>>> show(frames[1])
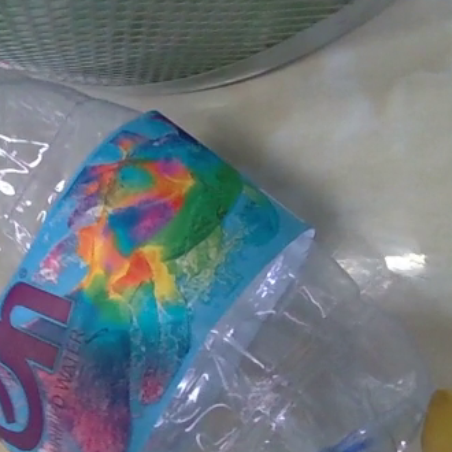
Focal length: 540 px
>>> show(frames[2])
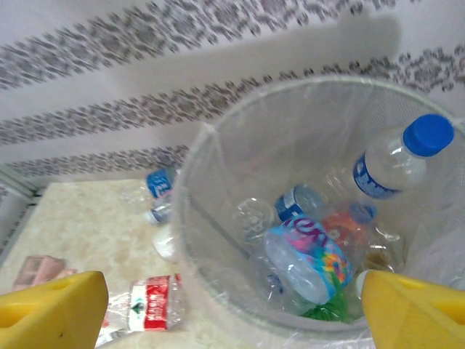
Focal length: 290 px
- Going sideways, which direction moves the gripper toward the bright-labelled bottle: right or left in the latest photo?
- Right
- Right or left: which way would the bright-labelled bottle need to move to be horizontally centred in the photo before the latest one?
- Right
